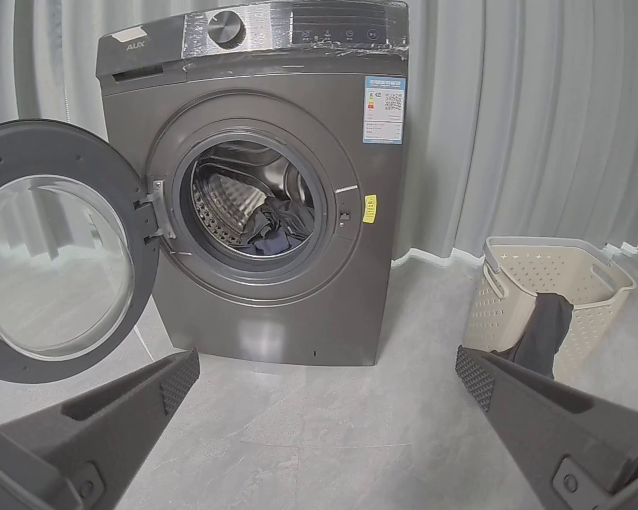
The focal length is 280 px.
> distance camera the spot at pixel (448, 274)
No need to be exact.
1.12 m
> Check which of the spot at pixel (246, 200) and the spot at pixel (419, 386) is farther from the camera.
the spot at pixel (246, 200)
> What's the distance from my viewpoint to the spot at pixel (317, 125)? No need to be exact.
0.43 m
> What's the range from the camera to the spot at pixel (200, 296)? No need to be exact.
0.64 m
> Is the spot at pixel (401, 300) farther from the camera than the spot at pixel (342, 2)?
yes
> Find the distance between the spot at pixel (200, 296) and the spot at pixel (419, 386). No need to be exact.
0.61 m
